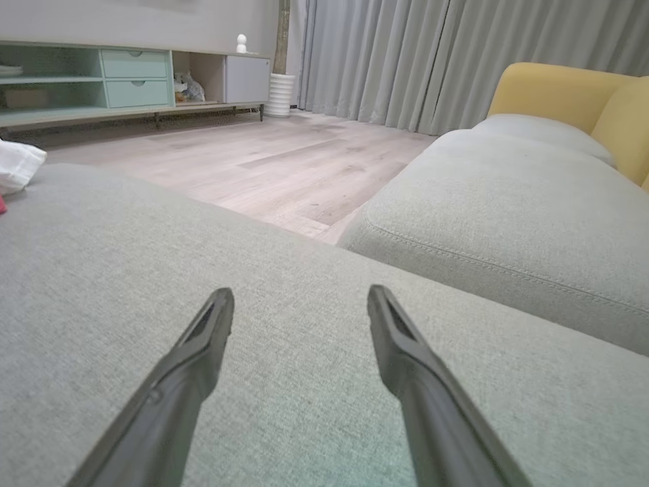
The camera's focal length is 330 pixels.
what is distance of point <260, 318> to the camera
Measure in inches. 7.4
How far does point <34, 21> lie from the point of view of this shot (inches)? 64.1
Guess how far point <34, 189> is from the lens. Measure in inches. 12.6
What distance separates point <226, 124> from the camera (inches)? 104.8
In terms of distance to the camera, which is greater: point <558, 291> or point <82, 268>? point <558, 291>
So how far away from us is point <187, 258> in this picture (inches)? 9.3
